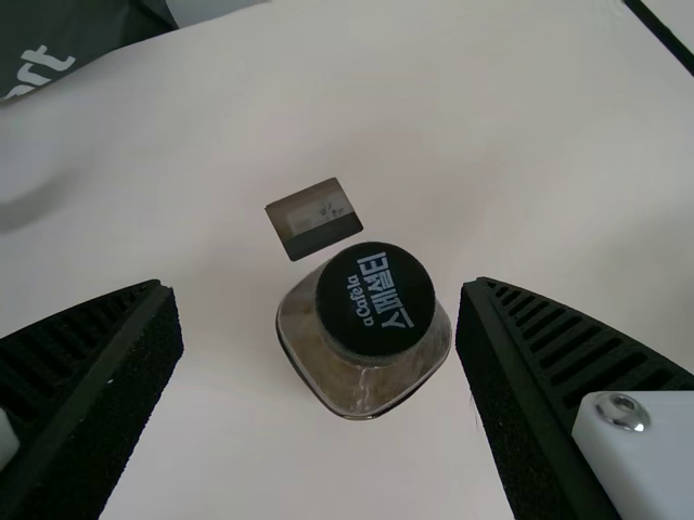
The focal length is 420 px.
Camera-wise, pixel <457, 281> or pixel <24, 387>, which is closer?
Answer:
pixel <24, 387>
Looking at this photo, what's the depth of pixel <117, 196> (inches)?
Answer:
12.7 inches
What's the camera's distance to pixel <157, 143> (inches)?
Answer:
13.4 inches
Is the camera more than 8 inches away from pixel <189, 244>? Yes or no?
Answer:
yes
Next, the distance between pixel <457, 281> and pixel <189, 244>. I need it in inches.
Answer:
7.9 inches
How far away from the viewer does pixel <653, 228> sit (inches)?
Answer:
13.2 inches
